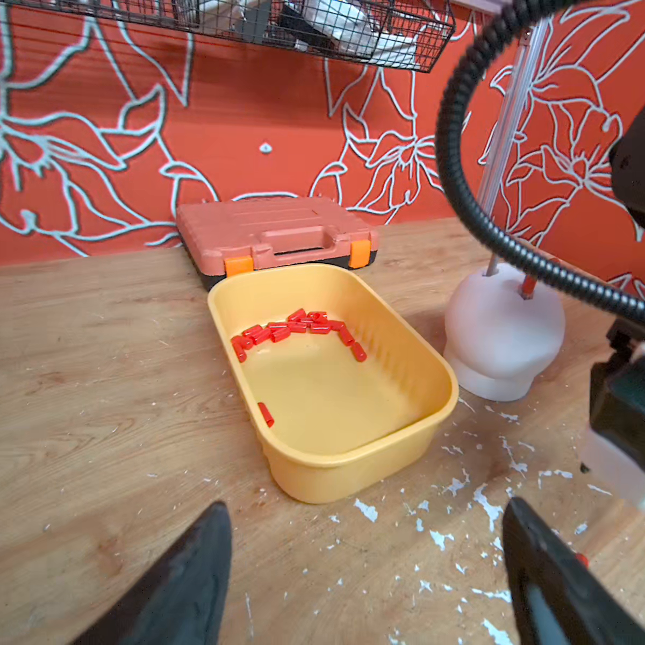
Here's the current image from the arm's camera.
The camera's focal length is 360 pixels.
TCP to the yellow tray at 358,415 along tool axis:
19.8 centimetres
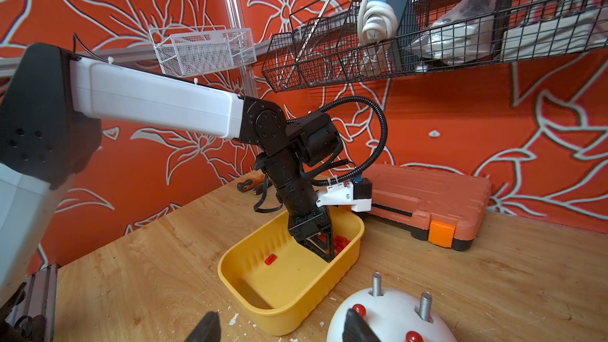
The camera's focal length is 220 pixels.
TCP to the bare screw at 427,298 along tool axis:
6.6 centimetres
